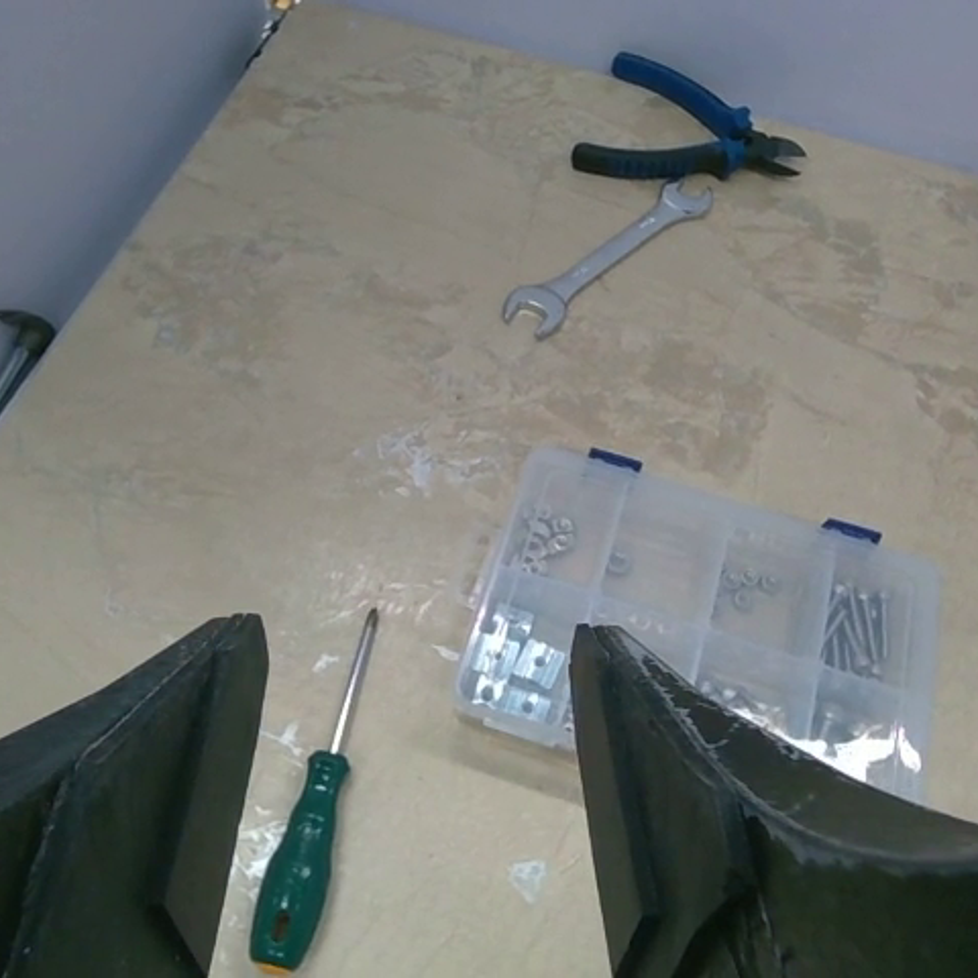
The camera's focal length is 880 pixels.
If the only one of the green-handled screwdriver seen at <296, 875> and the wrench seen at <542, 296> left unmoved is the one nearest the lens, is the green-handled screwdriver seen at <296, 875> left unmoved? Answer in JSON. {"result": "yes"}
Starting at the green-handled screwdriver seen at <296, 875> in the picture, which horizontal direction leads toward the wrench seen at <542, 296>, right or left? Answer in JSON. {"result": "right"}
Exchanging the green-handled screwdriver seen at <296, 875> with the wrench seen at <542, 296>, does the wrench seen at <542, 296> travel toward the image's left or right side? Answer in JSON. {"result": "left"}
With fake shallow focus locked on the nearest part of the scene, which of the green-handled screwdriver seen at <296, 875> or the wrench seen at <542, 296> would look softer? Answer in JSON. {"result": "the wrench"}
